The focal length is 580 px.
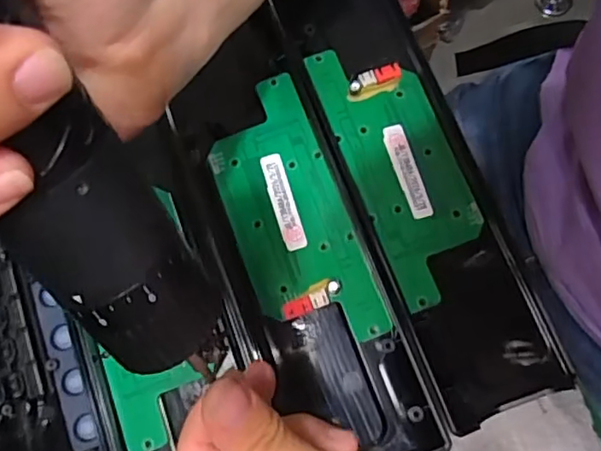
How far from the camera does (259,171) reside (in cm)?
28.7

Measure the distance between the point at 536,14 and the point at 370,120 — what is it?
3.353ft

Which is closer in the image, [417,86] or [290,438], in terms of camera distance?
[290,438]

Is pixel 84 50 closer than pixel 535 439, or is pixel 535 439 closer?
pixel 84 50

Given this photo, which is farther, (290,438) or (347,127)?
(347,127)

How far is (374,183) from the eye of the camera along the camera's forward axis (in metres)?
0.280

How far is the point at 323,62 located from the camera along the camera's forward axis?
0.973 ft

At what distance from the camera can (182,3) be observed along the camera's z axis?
145mm

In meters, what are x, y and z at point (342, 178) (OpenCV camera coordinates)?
(0.021, -0.023, 0.282)

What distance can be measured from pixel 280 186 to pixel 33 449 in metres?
0.169

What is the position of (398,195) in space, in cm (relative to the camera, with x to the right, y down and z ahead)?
(4.8, -1.5, 27.9)

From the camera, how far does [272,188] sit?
0.284 m

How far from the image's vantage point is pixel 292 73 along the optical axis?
0.967ft

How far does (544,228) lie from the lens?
0.423m

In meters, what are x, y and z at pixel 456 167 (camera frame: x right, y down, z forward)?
(0.078, -0.029, 0.284)

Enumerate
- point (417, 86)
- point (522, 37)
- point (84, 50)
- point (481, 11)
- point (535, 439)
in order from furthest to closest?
point (481, 11) > point (522, 37) > point (417, 86) > point (535, 439) > point (84, 50)

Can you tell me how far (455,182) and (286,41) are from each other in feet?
0.364

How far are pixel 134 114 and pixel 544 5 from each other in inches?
46.33

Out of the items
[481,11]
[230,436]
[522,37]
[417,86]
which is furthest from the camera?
[481,11]

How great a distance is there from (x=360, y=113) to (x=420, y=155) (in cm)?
3.7

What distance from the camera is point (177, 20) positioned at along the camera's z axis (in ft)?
0.476

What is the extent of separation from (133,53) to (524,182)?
37.2cm

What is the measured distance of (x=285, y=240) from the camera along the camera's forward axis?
0.917 ft
